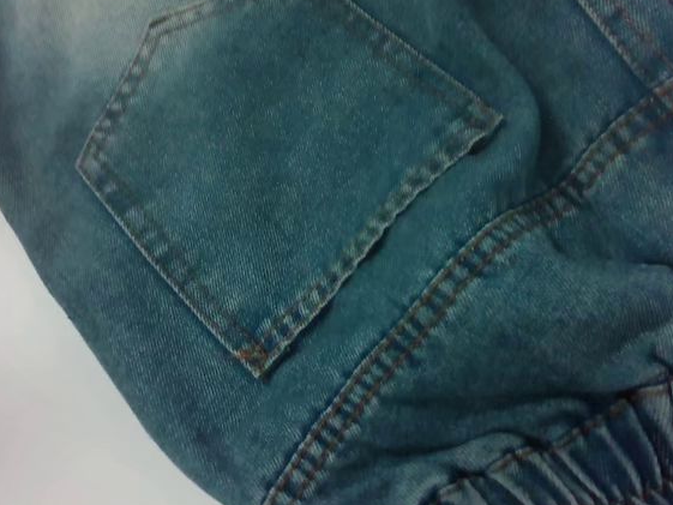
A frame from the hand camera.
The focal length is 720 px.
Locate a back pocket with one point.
x=281, y=166

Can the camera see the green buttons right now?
no

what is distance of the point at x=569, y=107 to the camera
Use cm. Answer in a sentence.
The point at x=569, y=107 is at a depth of 23.6 centimeters.

